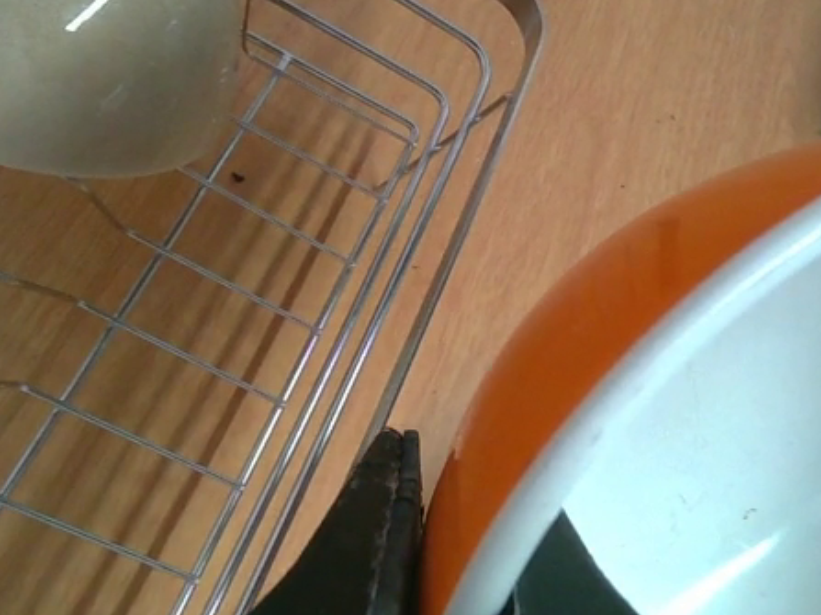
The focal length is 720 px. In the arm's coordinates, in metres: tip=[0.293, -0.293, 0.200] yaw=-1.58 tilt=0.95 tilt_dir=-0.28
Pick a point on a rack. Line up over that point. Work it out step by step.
Rack: pixel (177, 347)
Spot straight below the gripper: (447, 473)
Error right in the image ≈ -0.041 m
Error up in the image ≈ 0.061 m
Image right, in the arm's axes = (cos(yaw), sin(yaw)) = (cos(-1.58), sin(-1.58)) = (-0.009, -1.000)
Image up, in the arm's axes = (-sin(yaw), cos(yaw)) = (1.000, -0.009)
Move = error right × image right + error up × image up = -0.041 × (-0.009, -1.000) + 0.061 × (1.000, -0.009) = (0.061, 0.040) m
Goal = tip + move = (0.293, -0.293) + (0.061, 0.040) = (0.354, -0.253) m
Length of the move = √(0.061² + 0.040²) = 0.073 m
Lined up already (within 0.02 m)? 0.073 ≥ 0.02, so no
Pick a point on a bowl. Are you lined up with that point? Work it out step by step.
Bowl: pixel (50, 26)
Spot straight below the gripper: (447, 473)
Error right in the image ≈ -0.079 m
Error up in the image ≈ 0.104 m
Image right, in the arm's axes = (cos(yaw), sin(yaw)) = (cos(-1.58), sin(-1.58)) = (-0.009, -1.000)
Image up, in the arm's axes = (-sin(yaw), cos(yaw)) = (1.000, -0.009)
Move = error right × image right + error up × image up = -0.079 × (-0.009, -1.000) + 0.104 × (1.000, -0.009) = (0.105, 0.078) m
Goal = tip + move = (0.293, -0.293) + (0.105, 0.078) = (0.398, -0.215) m
Length of the move = √(0.105² + 0.078²) = 0.131 m
Lined up (within 0.02 m)? 0.131 ≥ 0.02, so no
